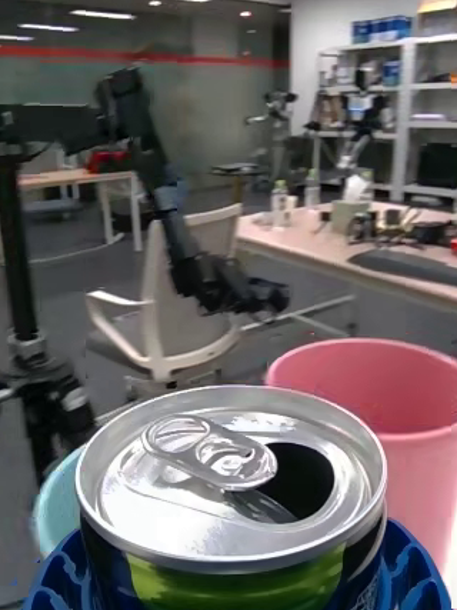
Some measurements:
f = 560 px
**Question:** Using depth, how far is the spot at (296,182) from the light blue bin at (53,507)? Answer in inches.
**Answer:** 315.3 inches.

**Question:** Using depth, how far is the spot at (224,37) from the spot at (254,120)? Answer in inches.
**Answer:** 44.7 inches.

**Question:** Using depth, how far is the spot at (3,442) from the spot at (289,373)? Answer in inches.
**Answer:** 83.3 inches.

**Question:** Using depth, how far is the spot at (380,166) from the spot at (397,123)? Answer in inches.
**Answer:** 24.6 inches.

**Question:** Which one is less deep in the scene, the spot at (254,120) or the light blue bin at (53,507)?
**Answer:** The light blue bin at (53,507).

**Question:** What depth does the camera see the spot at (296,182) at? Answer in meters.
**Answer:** 8.025 meters.

